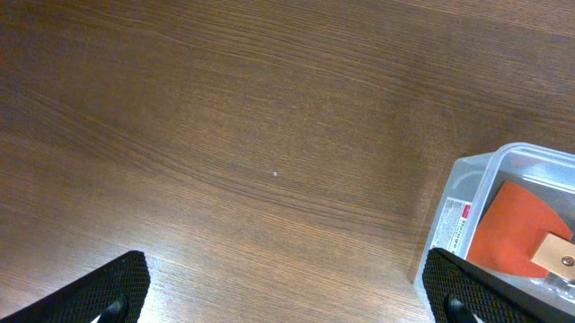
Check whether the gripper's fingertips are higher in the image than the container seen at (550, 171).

No.

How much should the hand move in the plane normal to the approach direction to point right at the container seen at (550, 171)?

0.271 meters to the right and 0.068 meters down.

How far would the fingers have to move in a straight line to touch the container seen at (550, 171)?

0.340 meters.

